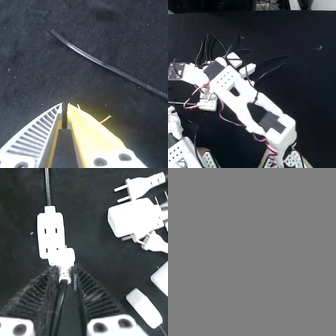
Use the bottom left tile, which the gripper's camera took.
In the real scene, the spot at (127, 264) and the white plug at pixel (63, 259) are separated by 10.5 cm, point to point.
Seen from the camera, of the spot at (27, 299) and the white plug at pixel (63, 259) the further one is the white plug at pixel (63, 259).
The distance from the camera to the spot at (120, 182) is 18.3 cm.
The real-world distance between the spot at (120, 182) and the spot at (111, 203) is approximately 2.4 cm.
